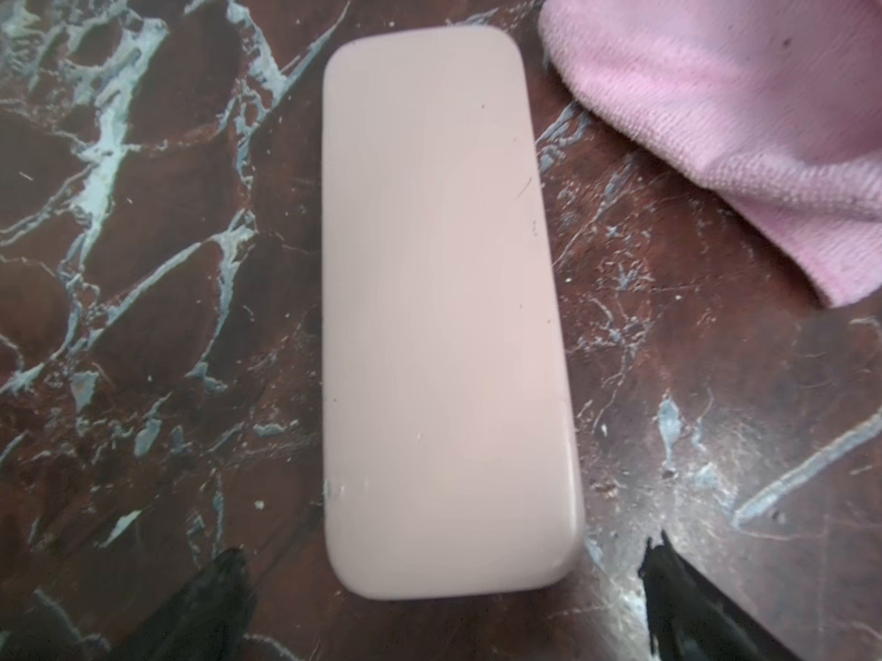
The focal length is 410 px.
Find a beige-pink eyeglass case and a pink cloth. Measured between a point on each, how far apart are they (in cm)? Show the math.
Beige-pink eyeglass case: pixel (452, 460), depth ≈ 10.7 cm
Pink cloth: pixel (810, 116), depth ≈ 15.0 cm
Difference in the image plane ≈ 17.1 cm
Depth difference = 15.0 − 10.7 = 4.3 cm
Distance = √(difference in the image plane² + depth difference²) = √(17.1² + 4.3²) = 17.6 cm
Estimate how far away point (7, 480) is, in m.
0.143
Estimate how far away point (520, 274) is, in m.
0.117
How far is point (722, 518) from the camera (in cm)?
12.7
